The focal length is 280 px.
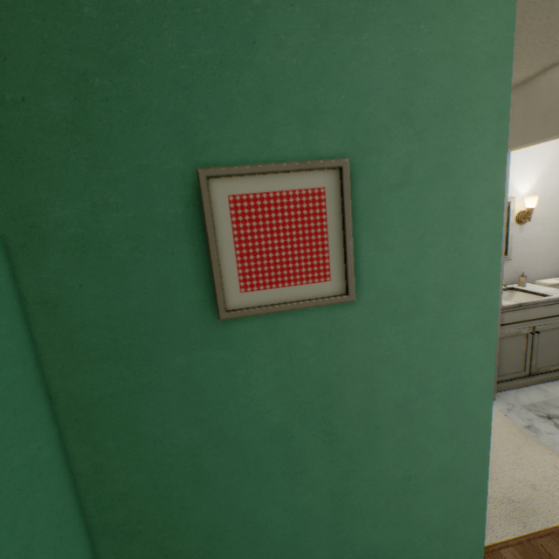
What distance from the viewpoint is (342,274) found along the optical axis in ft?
2.36

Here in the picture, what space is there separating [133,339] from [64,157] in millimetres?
422

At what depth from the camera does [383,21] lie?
0.63m

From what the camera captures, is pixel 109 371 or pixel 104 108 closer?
pixel 104 108

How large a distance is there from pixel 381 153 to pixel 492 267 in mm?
464

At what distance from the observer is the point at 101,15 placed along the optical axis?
553 mm

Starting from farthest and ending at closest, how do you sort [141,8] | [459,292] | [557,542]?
1. [557,542]
2. [459,292]
3. [141,8]

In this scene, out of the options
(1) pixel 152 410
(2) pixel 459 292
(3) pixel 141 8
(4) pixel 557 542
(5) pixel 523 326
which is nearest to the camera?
(3) pixel 141 8

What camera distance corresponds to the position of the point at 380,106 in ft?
2.19

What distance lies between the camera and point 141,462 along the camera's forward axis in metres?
0.74

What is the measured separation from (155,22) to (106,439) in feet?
3.15

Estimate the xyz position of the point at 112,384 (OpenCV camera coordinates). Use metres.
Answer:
(-0.41, 0.26, 0.69)

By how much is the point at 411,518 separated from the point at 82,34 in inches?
61.5

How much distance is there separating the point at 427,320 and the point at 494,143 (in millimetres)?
496

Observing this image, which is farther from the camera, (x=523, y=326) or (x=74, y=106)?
(x=523, y=326)

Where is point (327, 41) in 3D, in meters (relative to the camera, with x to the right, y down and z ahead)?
(0.11, -0.53, 0.62)

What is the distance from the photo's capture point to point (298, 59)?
2.04 feet

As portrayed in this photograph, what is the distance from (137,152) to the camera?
605mm

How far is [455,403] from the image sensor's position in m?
0.86

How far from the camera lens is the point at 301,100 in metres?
0.64

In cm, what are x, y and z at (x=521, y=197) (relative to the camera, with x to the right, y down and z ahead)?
(247, -84, 286)

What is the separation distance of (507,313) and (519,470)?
4.08 feet
